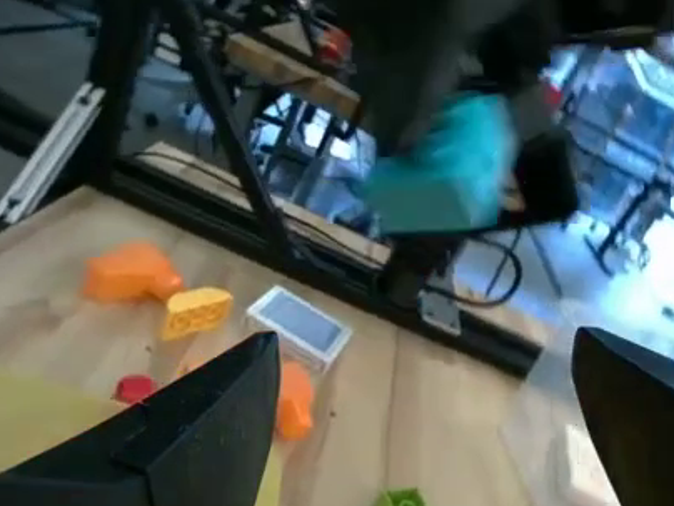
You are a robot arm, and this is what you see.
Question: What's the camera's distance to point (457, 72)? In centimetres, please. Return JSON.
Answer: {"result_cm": 14.3}

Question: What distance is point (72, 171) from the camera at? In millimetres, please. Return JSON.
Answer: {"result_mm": 597}

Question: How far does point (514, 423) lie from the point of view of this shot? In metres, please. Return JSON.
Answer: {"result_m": 0.524}

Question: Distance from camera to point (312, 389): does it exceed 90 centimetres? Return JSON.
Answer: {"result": false}

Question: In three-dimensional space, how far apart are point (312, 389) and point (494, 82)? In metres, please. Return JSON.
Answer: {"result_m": 0.348}

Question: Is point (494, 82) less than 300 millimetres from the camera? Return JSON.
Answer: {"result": true}

